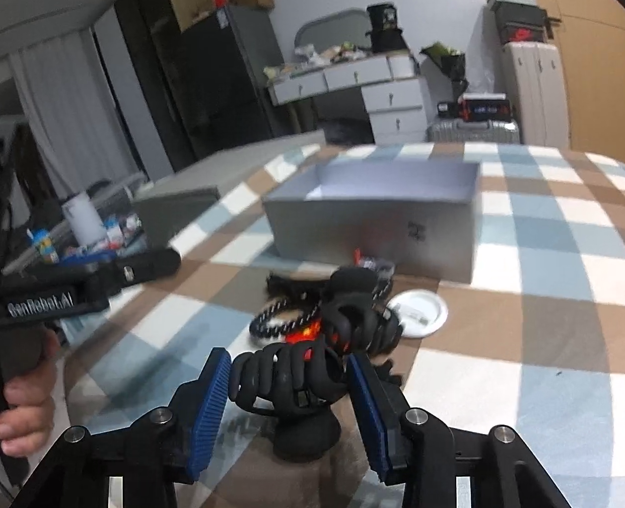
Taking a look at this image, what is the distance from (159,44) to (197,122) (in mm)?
872

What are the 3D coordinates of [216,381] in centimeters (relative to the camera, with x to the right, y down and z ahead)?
(-3.0, 4.0, 8.7)

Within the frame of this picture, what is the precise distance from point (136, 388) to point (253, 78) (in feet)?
6.810

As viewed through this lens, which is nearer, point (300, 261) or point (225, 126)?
point (300, 261)

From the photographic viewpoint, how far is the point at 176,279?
325 millimetres

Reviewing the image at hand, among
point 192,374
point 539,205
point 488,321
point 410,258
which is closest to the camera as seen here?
point 488,321

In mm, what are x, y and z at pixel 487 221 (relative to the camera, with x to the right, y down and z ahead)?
(176, -35, 270)

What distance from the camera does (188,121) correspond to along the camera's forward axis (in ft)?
7.598

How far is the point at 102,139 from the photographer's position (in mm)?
2585

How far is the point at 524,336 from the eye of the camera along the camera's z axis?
0.149 meters

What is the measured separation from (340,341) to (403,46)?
5.958ft

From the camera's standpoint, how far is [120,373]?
0.675 feet

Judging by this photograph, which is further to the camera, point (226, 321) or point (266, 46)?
point (266, 46)

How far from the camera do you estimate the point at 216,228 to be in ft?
1.431

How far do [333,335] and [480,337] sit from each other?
91 mm

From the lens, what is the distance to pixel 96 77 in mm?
2298

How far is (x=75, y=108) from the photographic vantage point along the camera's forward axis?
224.5 cm

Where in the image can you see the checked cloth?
(556, 330)

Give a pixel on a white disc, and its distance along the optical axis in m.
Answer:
(419, 313), 0.189 m
